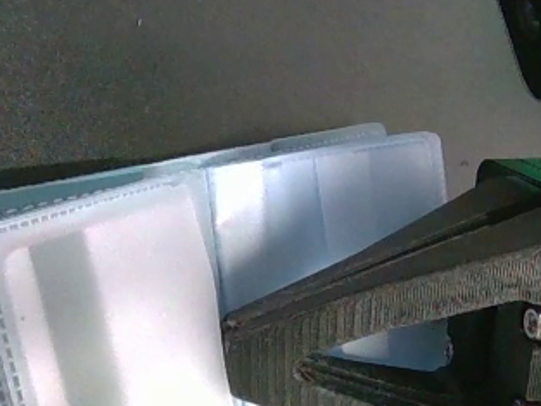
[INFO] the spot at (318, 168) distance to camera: 160 mm
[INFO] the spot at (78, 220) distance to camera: 108 mm
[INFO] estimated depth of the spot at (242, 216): 148 mm
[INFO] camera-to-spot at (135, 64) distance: 140 mm
